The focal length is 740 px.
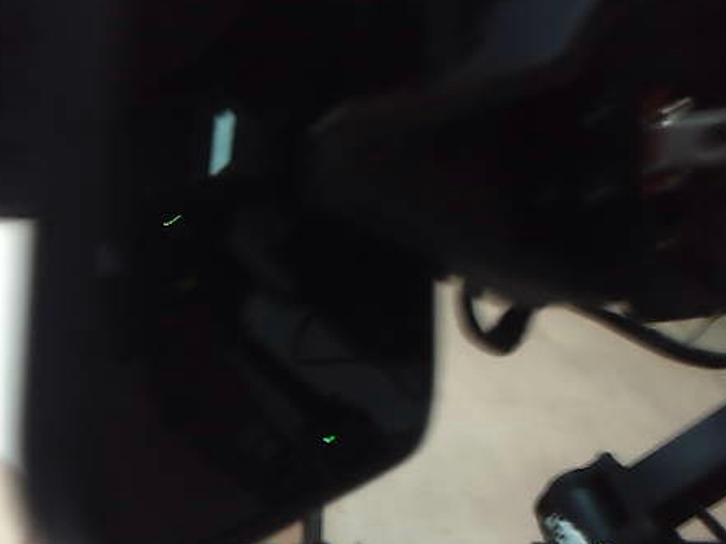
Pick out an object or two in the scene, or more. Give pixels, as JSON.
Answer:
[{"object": "glossy black phone", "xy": [223, 296]}]

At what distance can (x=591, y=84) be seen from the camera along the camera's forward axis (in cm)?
13.9

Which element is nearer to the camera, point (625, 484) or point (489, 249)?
point (489, 249)

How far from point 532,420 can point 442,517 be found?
21.67 inches

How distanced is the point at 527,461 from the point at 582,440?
0.876ft

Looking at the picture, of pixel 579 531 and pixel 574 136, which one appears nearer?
pixel 574 136

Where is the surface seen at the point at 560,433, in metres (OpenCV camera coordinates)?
(0.574, 0.472, 2.146)

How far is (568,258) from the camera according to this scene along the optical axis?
14.0cm

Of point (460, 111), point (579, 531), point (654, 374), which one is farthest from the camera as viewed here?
point (654, 374)

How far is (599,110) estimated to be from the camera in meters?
0.14

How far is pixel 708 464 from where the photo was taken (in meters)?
0.44

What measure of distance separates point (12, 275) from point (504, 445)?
1.61 metres

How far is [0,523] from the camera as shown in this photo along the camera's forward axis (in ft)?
1.28

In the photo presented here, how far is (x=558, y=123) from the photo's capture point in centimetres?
13.8

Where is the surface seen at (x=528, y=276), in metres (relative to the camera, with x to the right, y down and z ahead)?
(0.031, 0.001, 0.137)

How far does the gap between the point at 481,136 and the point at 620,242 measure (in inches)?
1.52

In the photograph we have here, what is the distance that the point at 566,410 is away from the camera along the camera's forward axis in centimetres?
225.1

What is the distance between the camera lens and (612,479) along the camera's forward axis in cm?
48.0
